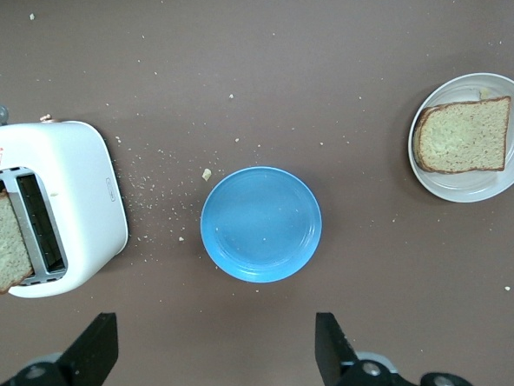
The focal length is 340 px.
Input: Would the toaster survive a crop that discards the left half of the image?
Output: no
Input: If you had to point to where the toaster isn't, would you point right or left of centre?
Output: right
